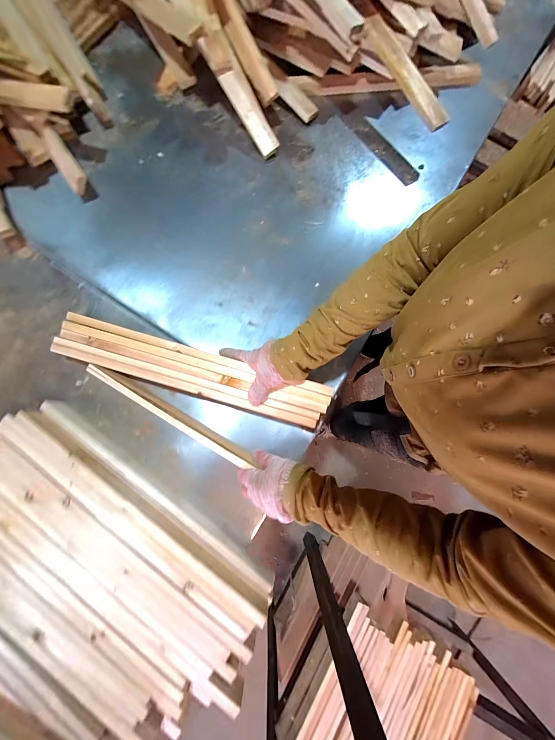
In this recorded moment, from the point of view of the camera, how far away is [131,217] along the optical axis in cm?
56.2

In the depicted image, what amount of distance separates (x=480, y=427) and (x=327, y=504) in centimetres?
22.1

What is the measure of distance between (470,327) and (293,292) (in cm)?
38.3

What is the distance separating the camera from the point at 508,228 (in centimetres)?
17.7

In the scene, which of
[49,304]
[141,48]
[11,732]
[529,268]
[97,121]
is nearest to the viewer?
[529,268]

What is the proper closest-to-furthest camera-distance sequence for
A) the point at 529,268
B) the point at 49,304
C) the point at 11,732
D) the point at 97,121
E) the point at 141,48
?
the point at 529,268, the point at 11,732, the point at 49,304, the point at 97,121, the point at 141,48

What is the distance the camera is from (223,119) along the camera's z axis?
61.6cm

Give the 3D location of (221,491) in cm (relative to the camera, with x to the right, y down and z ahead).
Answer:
(-10.6, 23.1, 49.2)

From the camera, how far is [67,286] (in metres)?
0.533

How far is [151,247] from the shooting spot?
21.65 inches

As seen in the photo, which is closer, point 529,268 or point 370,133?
point 529,268

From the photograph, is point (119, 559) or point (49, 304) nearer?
point (119, 559)

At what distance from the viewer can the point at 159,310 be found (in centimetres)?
52.4

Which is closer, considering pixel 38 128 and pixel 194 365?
pixel 194 365

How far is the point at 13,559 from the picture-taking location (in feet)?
1.232

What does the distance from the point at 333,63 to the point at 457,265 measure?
76.5 centimetres

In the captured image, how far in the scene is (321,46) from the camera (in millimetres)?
612

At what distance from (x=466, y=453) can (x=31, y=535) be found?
0.571 metres

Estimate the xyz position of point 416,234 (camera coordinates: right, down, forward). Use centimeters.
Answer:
(15.9, -15.4, 29.4)

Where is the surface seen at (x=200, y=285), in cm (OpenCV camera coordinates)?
(-15.9, -17.3, 53.0)

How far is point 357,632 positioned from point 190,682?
1.578ft

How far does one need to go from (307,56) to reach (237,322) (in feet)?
2.244

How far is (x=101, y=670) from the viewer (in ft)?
1.175
